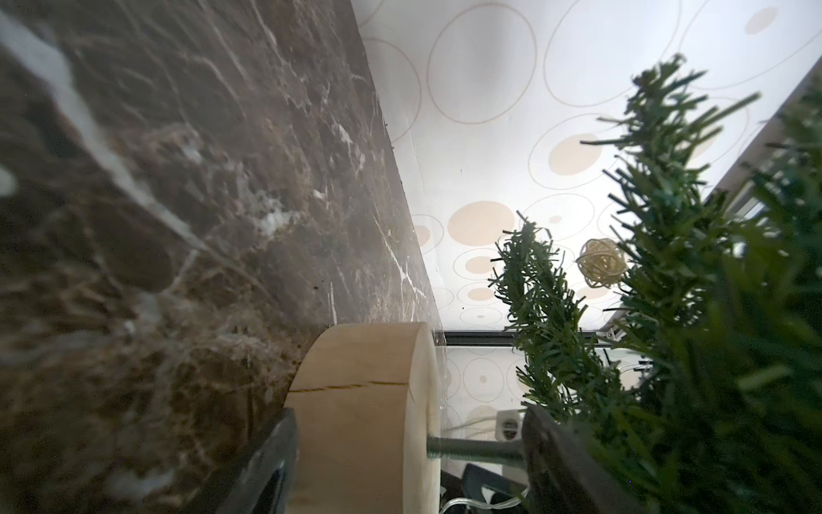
**Which way, and how far, should the hand shift sideways to be centered on the thin stem at pixel (472, 446)?**
Right by 3.1 centimeters.

**Suppose you drive the end effector forward by 3.6 centimeters. Would you still come up short of the thin stem at pixel (472, 446)?**
No.

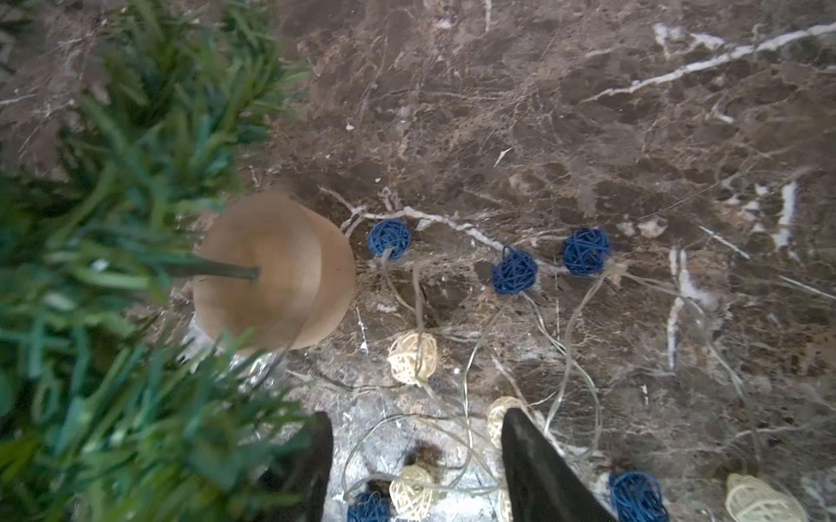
**Which way, and how far, should the hand shift sideways to be centered on the cream ball at pixel (409, 495)?**
Left by 0.5 centimeters.

**Suppose you drive the end effector forward by 11 centimeters. Would you still come up short of the cream ball at pixel (409, 495)?**
No.

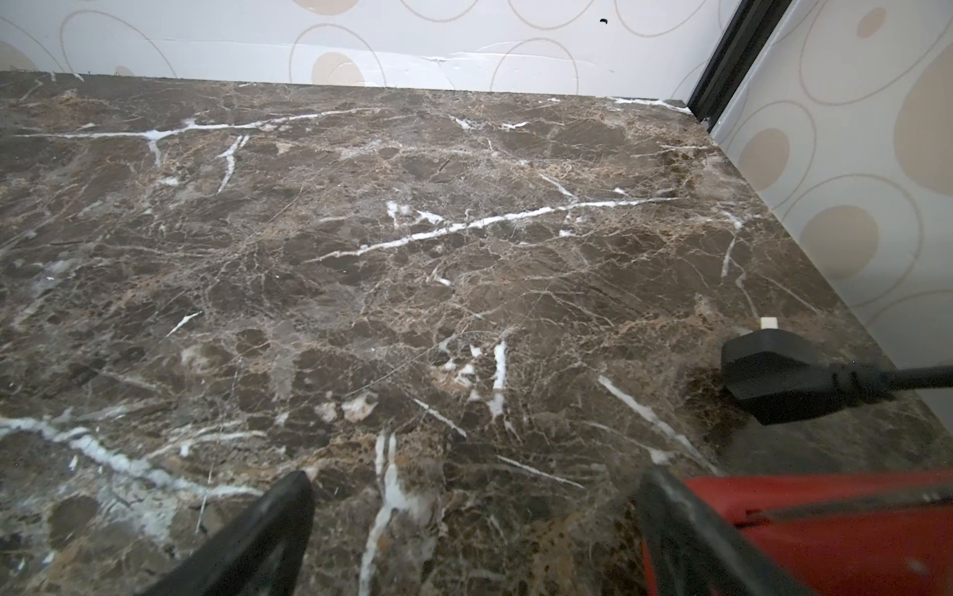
**Which way, and how far, should the hand shift sideways to be centered on the black plug at pixel (769, 372)?**
Right by 13.7 centimeters.

**Suppose you drive the end effector forward by 4 centimeters. Would you still come up short of the black plug at pixel (769, 372)?**
Yes.

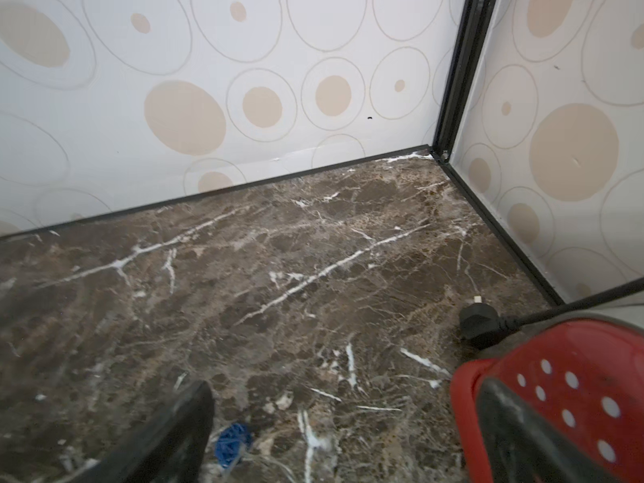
**Which way, and how far, should the hand shift sideways to be centered on the red basket at pixel (587, 397)?**
Right by 10.1 centimeters.

